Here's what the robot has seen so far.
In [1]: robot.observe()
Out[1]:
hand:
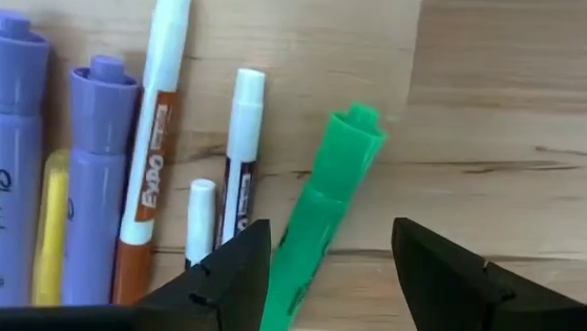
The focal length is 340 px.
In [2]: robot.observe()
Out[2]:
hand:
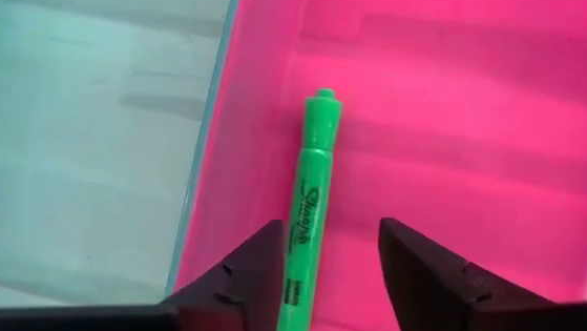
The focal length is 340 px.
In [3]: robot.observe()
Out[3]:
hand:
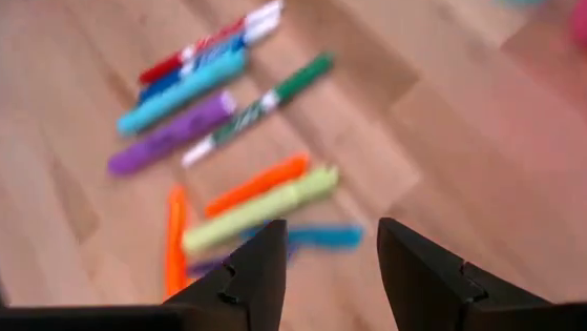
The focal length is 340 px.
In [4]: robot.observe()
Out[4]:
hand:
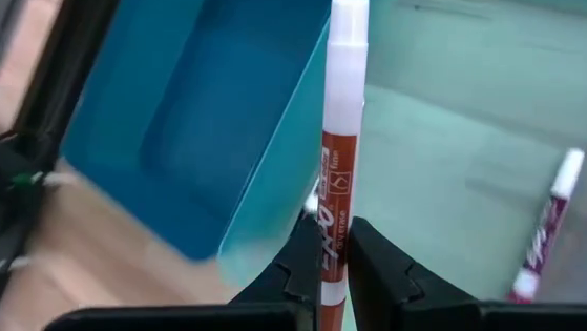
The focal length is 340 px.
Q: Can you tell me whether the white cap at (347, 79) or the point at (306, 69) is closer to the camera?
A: the white cap at (347, 79)
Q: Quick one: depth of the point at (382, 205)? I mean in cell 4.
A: about 24.3 centimeters
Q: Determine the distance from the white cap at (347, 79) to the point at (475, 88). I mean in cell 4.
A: about 19.2 centimeters
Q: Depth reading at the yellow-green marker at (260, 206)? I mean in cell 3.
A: about 23.2 centimeters
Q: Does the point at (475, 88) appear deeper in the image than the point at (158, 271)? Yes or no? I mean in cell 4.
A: no
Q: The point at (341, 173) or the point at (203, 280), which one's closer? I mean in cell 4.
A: the point at (341, 173)
